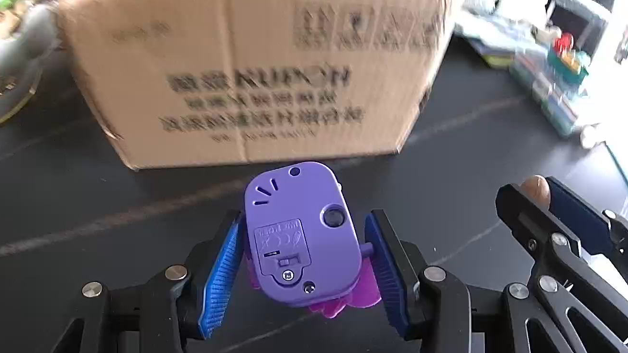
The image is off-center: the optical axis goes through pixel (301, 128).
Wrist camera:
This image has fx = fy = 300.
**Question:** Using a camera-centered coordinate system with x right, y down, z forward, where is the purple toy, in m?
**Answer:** (0.001, 0.039, 0.097)

